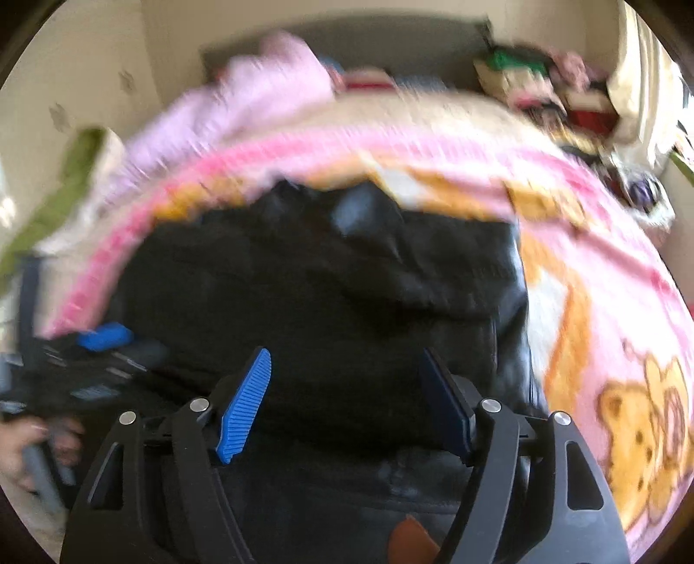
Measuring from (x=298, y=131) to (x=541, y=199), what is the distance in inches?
25.66

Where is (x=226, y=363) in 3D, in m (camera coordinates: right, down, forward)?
(-0.080, 0.054, 0.162)

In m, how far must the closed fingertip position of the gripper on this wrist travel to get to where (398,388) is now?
0.035

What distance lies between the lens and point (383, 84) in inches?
46.97

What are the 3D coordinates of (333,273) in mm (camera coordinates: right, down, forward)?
(-8, -8, 193)

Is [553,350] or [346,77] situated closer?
[553,350]

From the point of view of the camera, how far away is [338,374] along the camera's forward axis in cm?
14.5

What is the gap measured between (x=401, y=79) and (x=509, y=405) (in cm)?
183.2

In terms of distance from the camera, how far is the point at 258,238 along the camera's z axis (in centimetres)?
24.2

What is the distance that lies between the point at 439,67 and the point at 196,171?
167.5 centimetres

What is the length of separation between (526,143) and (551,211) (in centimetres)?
43.5

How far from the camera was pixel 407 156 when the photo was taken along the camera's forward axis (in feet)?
1.389

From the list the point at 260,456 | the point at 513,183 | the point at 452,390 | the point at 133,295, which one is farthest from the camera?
the point at 513,183

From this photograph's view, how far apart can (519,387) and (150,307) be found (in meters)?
0.296

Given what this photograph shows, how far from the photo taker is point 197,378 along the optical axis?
6.17 inches

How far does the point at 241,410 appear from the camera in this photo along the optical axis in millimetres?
77

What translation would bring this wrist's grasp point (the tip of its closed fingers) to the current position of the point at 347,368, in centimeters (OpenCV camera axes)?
(0.0, 1.1, 1.8)

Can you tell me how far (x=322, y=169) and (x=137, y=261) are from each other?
0.307 meters

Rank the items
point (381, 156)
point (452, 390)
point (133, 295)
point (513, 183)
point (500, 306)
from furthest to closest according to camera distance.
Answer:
point (381, 156)
point (513, 183)
point (133, 295)
point (500, 306)
point (452, 390)

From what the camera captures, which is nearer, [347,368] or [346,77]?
[347,368]

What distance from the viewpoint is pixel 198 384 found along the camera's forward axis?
154 millimetres

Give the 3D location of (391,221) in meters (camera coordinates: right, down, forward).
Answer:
(0.047, -0.065, 0.266)

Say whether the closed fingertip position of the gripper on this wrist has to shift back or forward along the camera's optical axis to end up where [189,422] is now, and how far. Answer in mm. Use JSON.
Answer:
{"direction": "back", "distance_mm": 68}

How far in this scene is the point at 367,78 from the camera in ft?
3.981

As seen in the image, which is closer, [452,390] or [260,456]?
[452,390]

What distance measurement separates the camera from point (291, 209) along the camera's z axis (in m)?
0.299

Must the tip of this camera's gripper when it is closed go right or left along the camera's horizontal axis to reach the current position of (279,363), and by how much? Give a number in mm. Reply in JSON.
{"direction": "left", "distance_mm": 41}
